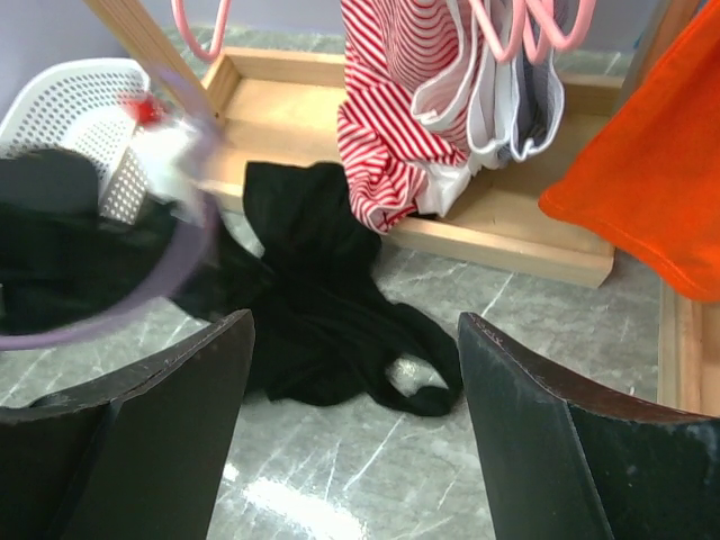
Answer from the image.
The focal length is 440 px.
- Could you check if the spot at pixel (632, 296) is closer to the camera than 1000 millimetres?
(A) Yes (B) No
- A
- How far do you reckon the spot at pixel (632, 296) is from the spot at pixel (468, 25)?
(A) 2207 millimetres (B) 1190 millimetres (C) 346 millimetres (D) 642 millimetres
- C
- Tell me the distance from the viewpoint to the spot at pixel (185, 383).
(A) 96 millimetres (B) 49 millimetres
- A
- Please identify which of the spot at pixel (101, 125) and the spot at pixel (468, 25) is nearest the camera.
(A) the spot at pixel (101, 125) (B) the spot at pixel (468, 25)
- B
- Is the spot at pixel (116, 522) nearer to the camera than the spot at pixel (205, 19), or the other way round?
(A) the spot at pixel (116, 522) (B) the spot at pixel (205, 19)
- A
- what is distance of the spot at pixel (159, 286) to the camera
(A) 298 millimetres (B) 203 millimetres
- A
